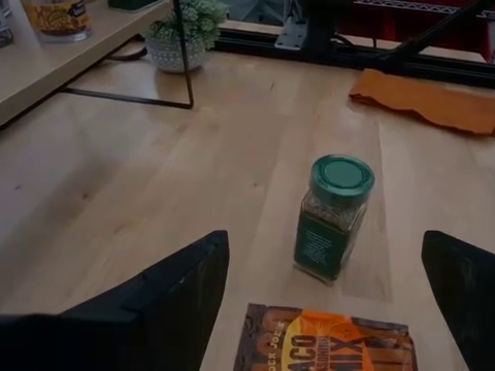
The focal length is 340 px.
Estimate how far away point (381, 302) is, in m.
0.281
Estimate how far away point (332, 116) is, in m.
0.493
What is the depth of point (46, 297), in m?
0.260
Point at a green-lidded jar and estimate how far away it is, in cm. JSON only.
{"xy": [331, 217], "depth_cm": 23.8}
